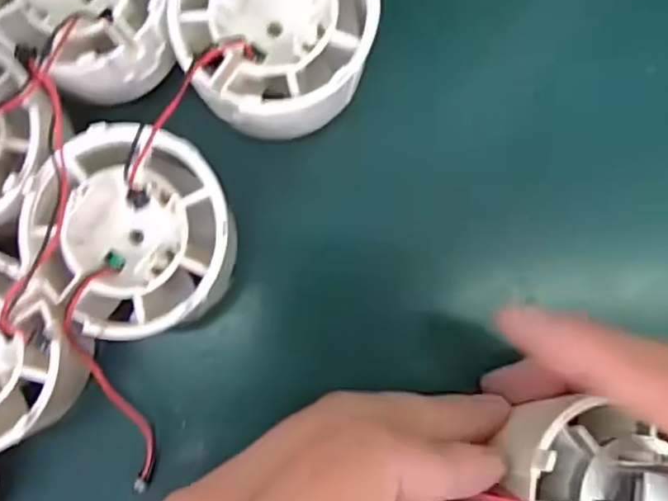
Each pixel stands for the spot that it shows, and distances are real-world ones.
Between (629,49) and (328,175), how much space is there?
12.4 centimetres

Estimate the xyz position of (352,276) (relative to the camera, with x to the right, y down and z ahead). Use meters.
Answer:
(0.007, 0.012, 0.290)

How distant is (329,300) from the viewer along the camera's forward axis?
0.287 meters

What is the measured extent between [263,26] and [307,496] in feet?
0.396

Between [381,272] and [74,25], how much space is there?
170mm

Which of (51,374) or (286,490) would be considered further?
(51,374)

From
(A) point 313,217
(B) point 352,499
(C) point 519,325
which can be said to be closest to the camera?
(B) point 352,499

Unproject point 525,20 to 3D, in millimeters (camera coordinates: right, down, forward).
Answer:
(74, -91, 283)

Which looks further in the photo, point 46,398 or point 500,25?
point 500,25

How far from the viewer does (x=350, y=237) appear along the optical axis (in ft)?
0.940

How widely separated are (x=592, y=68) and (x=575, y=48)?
10 mm

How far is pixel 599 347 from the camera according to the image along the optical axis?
0.471ft

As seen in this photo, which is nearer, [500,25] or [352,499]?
[352,499]

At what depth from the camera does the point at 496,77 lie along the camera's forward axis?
0.952ft

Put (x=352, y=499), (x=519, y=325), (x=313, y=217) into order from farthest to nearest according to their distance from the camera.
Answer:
(x=313, y=217) → (x=519, y=325) → (x=352, y=499)

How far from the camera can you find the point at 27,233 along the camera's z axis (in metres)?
0.158

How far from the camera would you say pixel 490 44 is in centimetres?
28.6

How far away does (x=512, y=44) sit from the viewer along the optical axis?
0.938 feet

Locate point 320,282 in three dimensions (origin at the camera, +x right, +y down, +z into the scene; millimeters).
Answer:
(-7, 14, 285)

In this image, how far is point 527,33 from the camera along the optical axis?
0.284 m

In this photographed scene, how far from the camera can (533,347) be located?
5.88 inches

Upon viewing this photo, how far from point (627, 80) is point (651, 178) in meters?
0.040

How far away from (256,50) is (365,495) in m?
0.115
